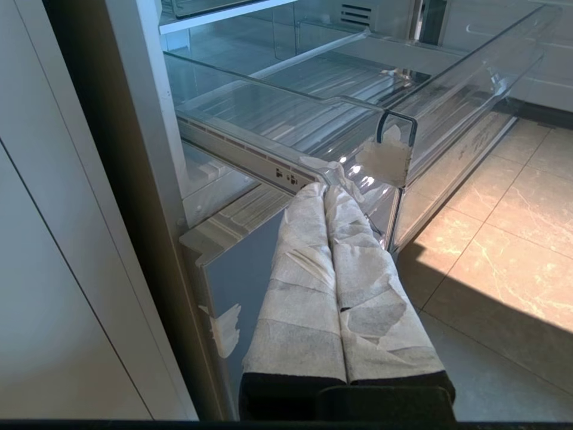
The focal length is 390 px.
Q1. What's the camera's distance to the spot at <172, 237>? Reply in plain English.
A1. It's roughly 44.2 centimeters from the lens.

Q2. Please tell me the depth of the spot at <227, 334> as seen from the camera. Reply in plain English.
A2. It's about 51.3 centimeters away.

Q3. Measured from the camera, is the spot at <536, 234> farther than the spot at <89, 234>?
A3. yep

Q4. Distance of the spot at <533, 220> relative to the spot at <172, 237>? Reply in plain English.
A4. Around 167.9 centimeters.

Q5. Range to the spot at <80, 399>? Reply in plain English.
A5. Roughly 45.8 centimeters.

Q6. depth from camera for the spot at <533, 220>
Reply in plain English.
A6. Roughly 163.8 centimeters from the viewpoint.

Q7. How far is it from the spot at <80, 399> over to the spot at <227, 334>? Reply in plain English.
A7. I get 18.6 centimeters.

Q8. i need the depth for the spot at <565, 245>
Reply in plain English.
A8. It's about 153.1 centimeters away.

